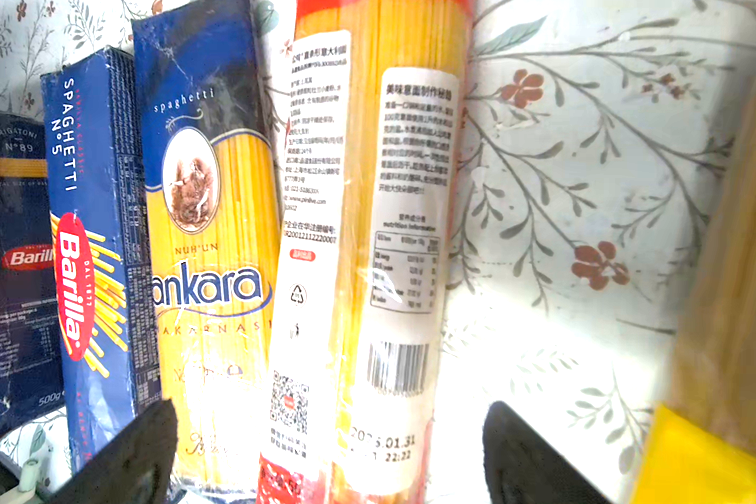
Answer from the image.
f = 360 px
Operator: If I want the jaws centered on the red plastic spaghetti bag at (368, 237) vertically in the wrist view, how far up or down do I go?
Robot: up by 0.5 inches
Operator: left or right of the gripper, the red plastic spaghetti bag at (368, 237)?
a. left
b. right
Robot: b.
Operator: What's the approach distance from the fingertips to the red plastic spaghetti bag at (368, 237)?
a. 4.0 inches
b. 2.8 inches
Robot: b.
